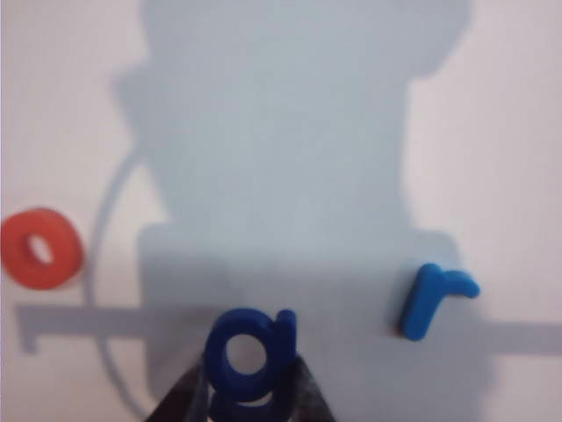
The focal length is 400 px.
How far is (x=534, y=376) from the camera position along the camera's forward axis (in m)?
0.13

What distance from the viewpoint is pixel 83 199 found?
0.393 ft

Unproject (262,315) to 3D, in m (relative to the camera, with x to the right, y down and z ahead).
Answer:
(-0.006, 0.026, 0.099)

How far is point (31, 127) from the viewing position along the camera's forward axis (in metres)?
0.12

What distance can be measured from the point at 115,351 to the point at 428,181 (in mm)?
112

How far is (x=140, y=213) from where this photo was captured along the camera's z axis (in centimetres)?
12.0

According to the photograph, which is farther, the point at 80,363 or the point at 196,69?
the point at 80,363

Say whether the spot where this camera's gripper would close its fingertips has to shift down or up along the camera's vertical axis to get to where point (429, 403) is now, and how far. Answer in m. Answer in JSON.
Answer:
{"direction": "down", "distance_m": 0.025}

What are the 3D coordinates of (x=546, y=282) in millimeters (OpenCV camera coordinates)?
(77, 22, 118)

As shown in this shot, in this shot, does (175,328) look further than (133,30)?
Yes

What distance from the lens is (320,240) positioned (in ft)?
0.39

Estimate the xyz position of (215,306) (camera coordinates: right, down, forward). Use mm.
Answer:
(-22, 30, 126)

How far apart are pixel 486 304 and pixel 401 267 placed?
0.092 feet

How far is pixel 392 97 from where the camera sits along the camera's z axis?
0.11 metres

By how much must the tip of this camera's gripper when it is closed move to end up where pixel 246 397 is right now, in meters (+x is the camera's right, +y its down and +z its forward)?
(-0.001, 0.008, 0.001)

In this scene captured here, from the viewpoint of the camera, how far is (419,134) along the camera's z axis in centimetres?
11.0

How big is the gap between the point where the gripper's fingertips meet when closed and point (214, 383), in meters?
0.01

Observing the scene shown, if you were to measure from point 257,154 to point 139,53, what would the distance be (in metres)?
0.04

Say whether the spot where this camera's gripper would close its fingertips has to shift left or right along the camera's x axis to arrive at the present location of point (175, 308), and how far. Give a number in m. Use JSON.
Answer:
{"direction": "left", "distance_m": 0.026}

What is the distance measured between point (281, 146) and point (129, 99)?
4.4 cm

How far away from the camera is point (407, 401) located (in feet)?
0.43

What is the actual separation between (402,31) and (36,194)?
0.11m

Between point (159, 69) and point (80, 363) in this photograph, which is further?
point (80, 363)

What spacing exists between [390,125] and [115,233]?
0.09m

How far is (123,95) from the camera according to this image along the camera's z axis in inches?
4.39
